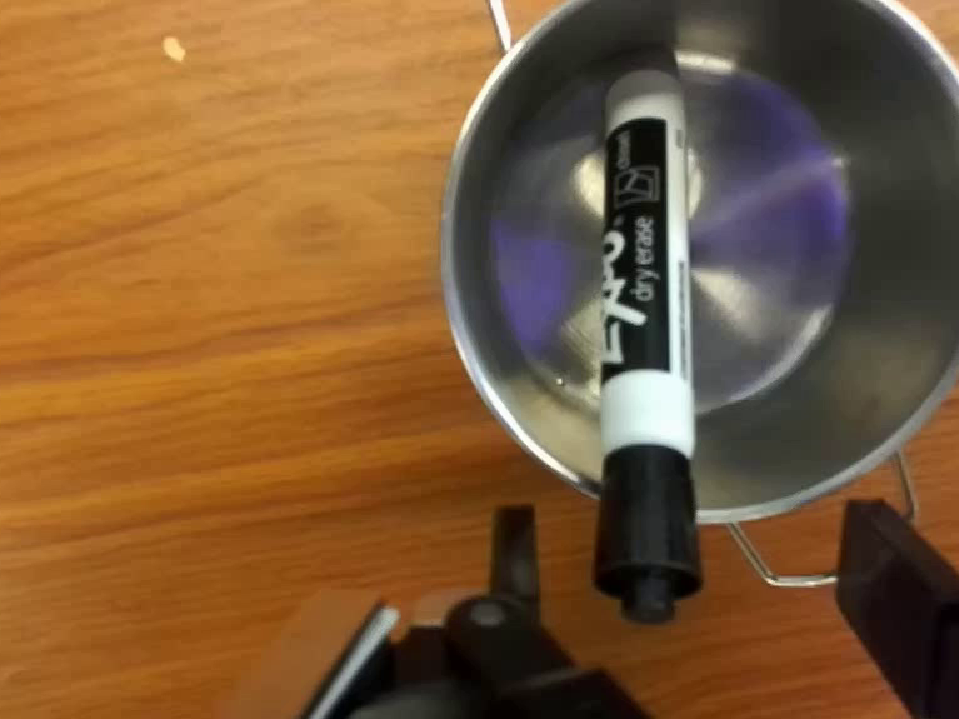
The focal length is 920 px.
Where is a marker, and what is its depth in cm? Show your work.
Location: (647, 264)
Edges: (602, 348), (690, 344)
Size in the image = sqrt((690 - 602)^2 + (348 - 344)^2) = 88 px
Actual size: about 1.6 cm
Depth = focal length * actual size / size in the image = 920 * 1.6 / 88 = 16.7 cm
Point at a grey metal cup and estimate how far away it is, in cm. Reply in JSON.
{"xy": [918, 239], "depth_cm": 17.6}
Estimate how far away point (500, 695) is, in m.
0.101
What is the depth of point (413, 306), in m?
0.228
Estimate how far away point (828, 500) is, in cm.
24.4
